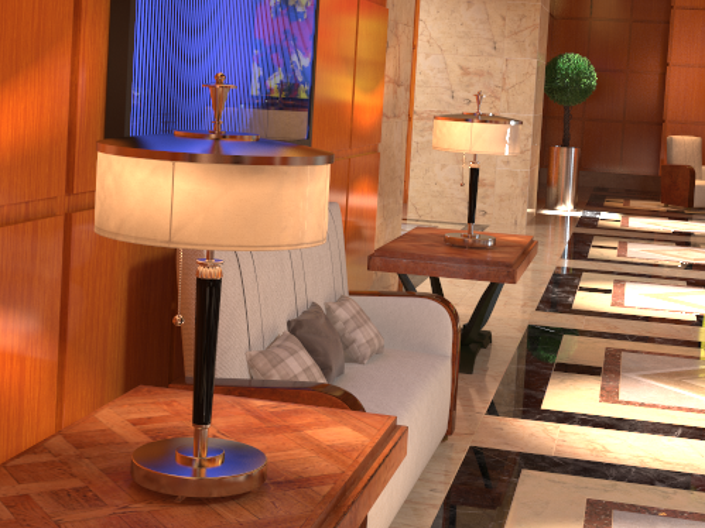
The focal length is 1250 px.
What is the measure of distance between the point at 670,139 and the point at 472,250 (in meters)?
11.4

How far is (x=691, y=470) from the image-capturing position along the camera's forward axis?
4922 millimetres

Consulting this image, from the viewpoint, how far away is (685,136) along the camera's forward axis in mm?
17598

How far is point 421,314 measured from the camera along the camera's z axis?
16.3ft

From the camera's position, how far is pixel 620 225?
14.2 metres

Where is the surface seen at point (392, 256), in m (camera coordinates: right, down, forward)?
(0.19, -0.04, 6.14)

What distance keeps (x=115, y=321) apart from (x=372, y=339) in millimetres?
1322

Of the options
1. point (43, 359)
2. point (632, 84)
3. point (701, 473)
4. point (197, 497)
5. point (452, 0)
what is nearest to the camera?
point (197, 497)

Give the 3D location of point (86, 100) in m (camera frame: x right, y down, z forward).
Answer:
(-0.68, -0.42, 3.17)

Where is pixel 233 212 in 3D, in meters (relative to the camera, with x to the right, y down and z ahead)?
(-0.21, -0.09, 2.21)

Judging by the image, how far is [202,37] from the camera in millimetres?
3821

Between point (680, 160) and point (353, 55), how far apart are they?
11.7 m

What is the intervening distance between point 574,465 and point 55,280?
2.50 meters

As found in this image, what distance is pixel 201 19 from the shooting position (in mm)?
3793

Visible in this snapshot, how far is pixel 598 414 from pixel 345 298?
1590mm

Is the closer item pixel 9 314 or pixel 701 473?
pixel 9 314

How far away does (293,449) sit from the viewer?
109 inches

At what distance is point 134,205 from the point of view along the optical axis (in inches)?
88.0

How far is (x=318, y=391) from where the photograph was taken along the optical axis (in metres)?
3.35

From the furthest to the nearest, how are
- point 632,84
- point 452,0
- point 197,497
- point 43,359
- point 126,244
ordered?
1. point 632,84
2. point 452,0
3. point 126,244
4. point 43,359
5. point 197,497

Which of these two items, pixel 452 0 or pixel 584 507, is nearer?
pixel 584 507

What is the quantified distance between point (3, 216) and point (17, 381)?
1.31 ft

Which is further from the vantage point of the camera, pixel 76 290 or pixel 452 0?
pixel 452 0
